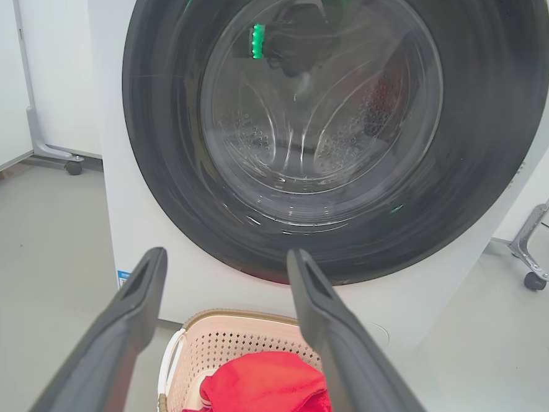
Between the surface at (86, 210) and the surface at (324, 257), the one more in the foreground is the surface at (324, 257).
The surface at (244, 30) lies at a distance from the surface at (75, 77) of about 0.83 meters.
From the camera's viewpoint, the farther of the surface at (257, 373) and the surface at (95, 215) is the surface at (95, 215).
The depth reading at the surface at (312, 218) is 0.45 meters.
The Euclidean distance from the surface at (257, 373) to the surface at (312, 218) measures 0.24 meters.
